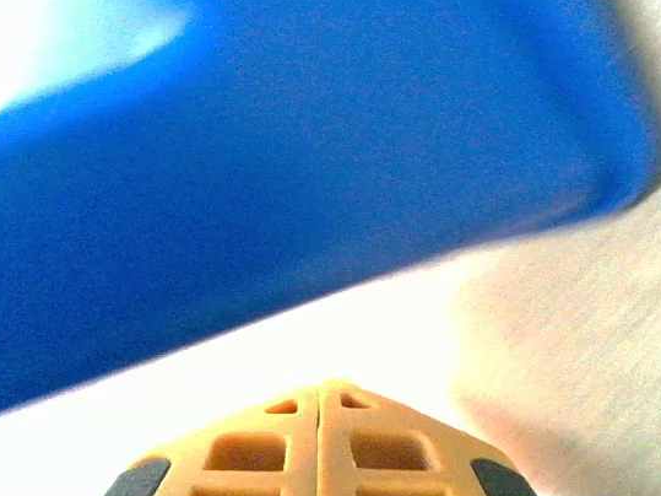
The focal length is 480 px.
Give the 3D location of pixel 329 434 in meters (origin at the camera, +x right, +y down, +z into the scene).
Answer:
(0.000, 0.027, 0.071)

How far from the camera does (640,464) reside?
6.7 centimetres

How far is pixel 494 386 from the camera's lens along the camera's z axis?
8.4 cm

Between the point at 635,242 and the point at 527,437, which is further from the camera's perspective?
the point at 527,437

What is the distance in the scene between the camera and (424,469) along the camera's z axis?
6.9 centimetres

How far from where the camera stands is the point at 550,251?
2.63 inches

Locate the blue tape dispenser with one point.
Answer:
[237,158]

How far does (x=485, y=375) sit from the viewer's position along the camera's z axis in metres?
0.085

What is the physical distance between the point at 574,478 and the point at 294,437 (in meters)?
0.044

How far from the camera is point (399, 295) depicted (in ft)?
0.316

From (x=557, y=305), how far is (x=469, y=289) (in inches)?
0.59

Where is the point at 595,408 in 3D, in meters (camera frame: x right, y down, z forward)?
(0.037, 0.023, 0.070)

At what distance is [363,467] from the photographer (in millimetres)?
75

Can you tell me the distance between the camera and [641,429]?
0.214ft

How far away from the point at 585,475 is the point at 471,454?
0.074 feet

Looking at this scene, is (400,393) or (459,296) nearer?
(459,296)

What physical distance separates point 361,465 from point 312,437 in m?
0.010

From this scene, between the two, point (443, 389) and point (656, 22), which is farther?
point (443, 389)
